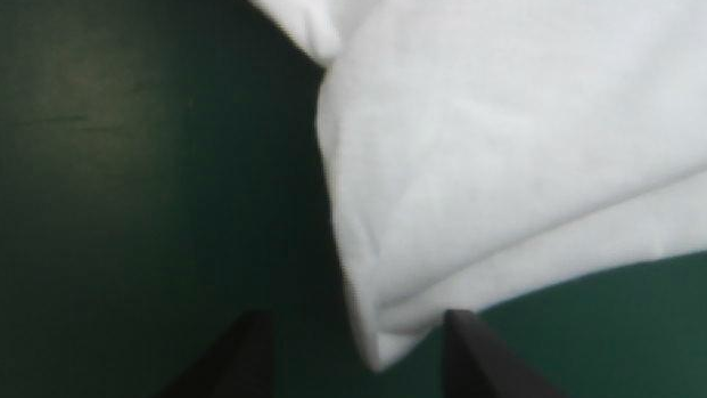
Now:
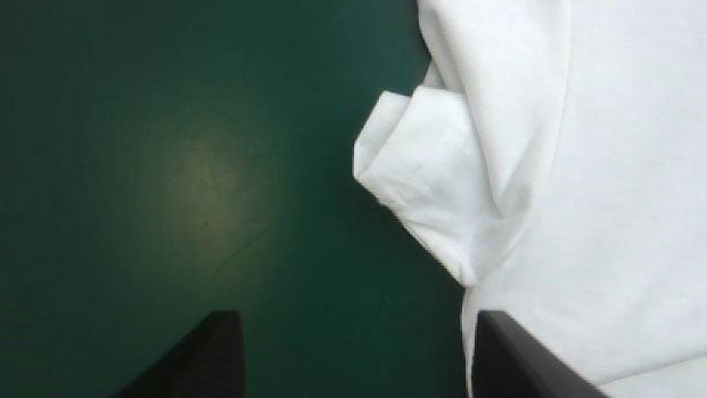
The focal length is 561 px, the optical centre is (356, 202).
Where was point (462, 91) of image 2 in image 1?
out of view
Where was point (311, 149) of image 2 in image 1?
out of view
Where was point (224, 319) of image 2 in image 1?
on the gripper
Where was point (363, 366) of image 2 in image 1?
[165, 241]
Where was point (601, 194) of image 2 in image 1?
out of view
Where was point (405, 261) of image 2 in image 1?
[214, 35]
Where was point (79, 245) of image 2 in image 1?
out of view
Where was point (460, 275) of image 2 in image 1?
[312, 39]
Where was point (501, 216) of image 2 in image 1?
out of view
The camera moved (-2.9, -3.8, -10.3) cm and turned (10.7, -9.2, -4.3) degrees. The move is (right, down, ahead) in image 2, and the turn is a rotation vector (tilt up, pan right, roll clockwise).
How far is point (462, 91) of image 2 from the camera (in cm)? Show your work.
Same point in image 1: out of view, so can't triangulate
Depth by eye ~ 20.3 cm
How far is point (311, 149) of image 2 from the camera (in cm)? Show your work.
Same point in image 1: out of view, so can't triangulate
Depth by eye ~ 23.0 cm
